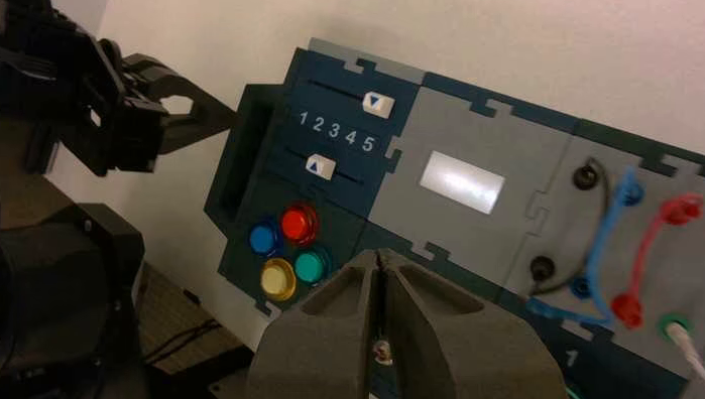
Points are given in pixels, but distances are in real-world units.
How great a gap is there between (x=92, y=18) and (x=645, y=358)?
708 millimetres

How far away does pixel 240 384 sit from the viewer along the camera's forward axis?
57.2 centimetres

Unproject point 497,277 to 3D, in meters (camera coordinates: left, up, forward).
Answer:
(-0.089, -0.048, 0.264)

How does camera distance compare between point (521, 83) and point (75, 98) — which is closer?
point (75, 98)

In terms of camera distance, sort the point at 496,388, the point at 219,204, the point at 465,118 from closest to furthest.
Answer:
the point at 496,388, the point at 465,118, the point at 219,204

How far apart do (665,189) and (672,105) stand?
102 millimetres

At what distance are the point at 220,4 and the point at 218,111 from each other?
0.797 feet

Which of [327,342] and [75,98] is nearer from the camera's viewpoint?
[327,342]

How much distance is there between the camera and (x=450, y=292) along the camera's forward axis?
0.099 metres

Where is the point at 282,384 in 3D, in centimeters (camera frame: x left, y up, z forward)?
(1.1, -3.0, 7.0)

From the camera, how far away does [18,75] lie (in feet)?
0.700

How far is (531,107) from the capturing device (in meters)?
0.257

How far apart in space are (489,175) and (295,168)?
146 mm

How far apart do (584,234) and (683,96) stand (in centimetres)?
13.6

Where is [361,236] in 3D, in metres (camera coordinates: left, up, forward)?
(-0.006, -0.026, 0.307)

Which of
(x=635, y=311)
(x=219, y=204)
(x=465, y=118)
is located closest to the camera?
(x=635, y=311)

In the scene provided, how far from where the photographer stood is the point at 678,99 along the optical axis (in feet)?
0.947

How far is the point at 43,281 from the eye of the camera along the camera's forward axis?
342mm

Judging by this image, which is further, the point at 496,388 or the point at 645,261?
the point at 645,261

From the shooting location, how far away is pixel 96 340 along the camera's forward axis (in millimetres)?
384

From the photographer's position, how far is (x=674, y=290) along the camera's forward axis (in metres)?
0.223

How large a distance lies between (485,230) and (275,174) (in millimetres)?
166

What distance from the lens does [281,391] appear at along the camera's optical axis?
0.070 m
